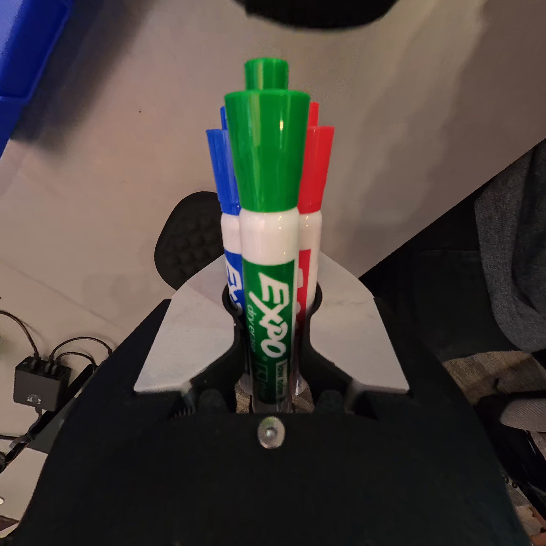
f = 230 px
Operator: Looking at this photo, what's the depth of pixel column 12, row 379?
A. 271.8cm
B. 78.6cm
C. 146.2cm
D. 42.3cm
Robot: D. 42.3cm
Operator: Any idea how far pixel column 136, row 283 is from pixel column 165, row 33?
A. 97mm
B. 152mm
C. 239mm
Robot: C. 239mm
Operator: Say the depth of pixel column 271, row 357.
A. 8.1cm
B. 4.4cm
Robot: A. 8.1cm
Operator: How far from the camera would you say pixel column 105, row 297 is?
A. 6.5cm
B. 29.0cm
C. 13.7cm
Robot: B. 29.0cm
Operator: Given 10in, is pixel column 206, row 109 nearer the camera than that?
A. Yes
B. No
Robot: A. Yes
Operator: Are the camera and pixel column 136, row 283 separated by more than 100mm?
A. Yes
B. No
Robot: A. Yes
